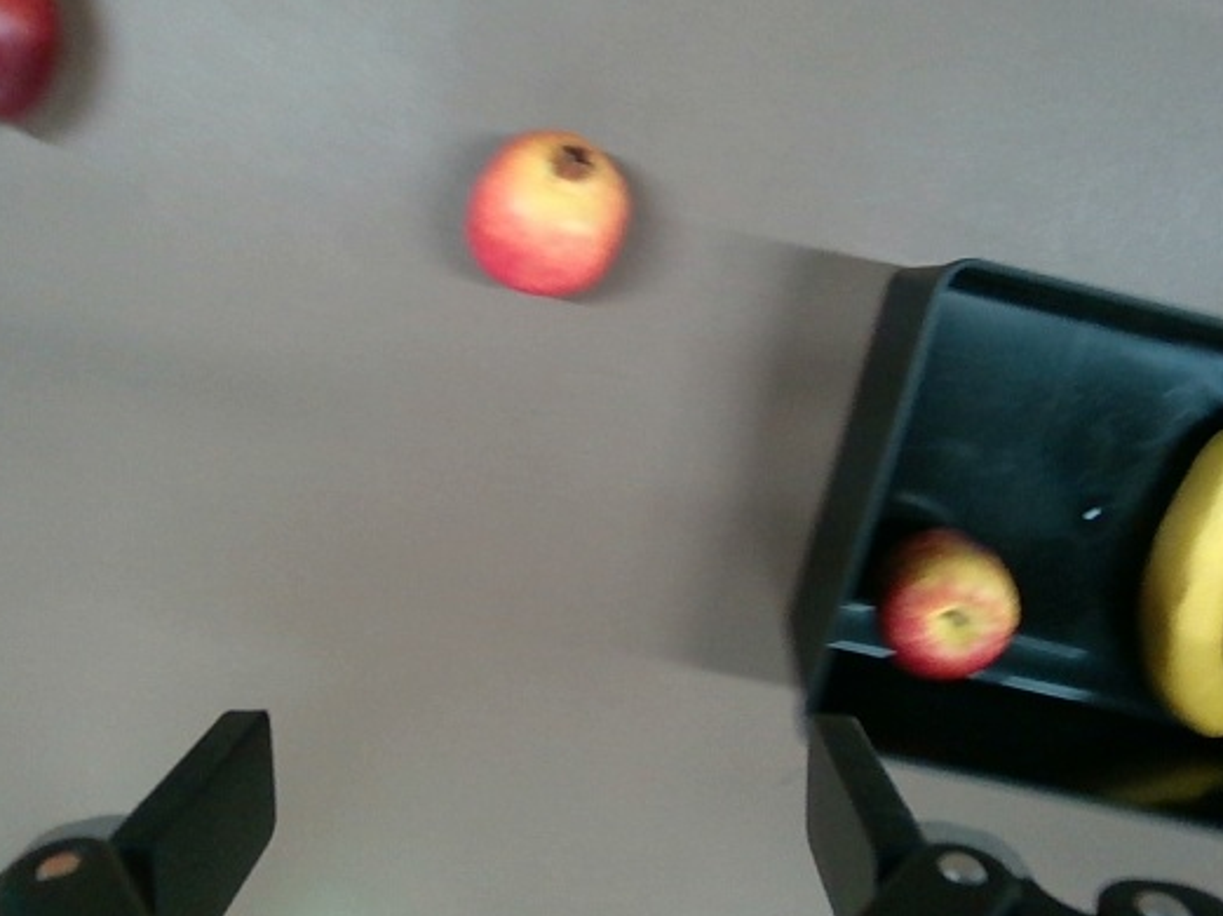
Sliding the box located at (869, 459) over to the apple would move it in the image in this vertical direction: down.
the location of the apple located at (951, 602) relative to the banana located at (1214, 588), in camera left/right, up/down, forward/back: 0.148 metres to the left, 0.003 metres down and 0.020 metres back
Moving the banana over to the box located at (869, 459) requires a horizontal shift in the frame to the left.
